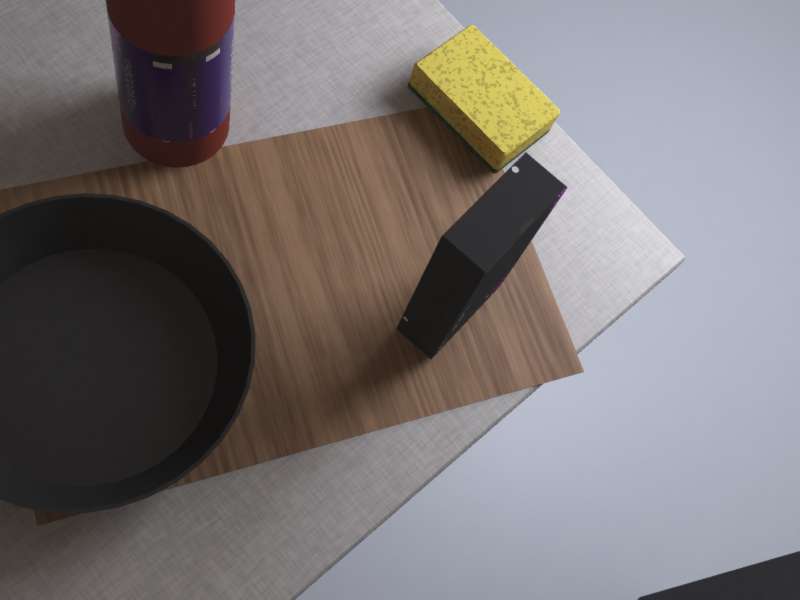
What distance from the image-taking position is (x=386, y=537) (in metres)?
1.414

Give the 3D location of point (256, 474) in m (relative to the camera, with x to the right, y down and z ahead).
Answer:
(-0.106, 0.129, 0.763)

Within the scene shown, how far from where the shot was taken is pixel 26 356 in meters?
0.761

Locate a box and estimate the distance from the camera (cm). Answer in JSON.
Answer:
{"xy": [479, 253], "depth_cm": 66.7}

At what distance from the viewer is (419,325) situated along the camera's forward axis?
0.789 metres

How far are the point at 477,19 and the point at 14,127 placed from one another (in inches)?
43.17

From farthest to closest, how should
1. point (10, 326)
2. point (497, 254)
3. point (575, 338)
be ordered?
point (575, 338) → point (10, 326) → point (497, 254)

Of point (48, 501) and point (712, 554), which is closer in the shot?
point (48, 501)

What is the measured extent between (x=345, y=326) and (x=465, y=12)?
109.9cm

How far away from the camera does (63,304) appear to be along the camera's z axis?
0.781m

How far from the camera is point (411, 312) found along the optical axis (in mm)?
782

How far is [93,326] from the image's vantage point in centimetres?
77.8

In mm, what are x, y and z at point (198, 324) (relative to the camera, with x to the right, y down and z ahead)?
(-155, 19, 793)

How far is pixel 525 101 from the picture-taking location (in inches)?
35.00

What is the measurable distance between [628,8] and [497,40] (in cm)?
26.5

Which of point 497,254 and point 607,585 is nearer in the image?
point 497,254

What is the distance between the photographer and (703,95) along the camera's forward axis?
1799mm

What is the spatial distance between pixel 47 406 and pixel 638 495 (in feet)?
3.233
